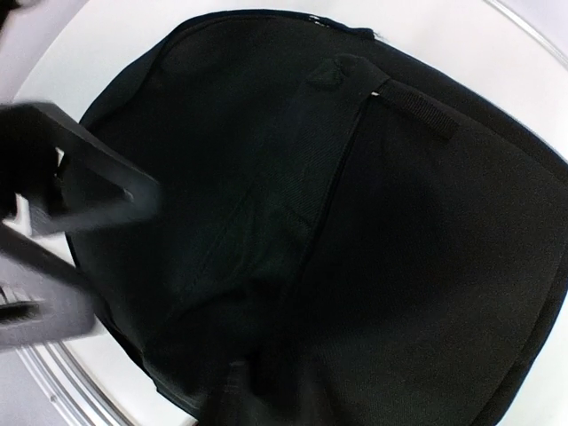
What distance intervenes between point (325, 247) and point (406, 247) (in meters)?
0.042

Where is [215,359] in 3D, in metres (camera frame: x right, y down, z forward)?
(-0.033, 0.077, 0.147)

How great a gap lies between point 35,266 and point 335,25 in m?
0.229

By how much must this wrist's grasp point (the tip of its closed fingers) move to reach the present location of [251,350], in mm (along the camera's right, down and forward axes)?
(-16, 20, 54)

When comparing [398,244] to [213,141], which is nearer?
[398,244]

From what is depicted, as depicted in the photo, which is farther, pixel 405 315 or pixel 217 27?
pixel 217 27

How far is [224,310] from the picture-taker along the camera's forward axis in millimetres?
167

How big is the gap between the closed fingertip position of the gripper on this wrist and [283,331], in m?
0.059

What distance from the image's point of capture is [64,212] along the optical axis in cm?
12.0

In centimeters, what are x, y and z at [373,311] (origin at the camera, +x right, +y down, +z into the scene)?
(4.6, 4.7, 13.9)

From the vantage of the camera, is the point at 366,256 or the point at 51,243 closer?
the point at 366,256

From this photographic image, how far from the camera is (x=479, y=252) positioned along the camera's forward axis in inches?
5.17

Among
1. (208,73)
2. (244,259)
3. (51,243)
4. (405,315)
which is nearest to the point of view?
(405,315)

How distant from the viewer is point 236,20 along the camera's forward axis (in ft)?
0.765

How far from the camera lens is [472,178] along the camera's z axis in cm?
14.5

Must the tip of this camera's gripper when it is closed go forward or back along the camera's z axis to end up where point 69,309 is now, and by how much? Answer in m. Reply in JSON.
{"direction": "back", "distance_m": 0.027}

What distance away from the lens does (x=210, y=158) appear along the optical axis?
0.680 ft

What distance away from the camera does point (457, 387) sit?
0.122 meters

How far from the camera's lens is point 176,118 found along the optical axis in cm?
22.7

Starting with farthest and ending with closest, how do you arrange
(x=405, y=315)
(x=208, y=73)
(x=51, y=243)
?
(x=51, y=243) → (x=208, y=73) → (x=405, y=315)

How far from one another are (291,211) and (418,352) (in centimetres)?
10.0

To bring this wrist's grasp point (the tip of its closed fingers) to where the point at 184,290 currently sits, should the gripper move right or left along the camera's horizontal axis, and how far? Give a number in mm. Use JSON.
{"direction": "left", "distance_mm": 63}

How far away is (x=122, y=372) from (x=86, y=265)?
15.9 cm

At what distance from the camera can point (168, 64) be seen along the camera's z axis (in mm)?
247

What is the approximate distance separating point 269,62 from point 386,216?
0.139 meters

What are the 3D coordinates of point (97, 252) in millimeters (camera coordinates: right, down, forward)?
(-146, 31, 216)

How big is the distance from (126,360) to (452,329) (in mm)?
329
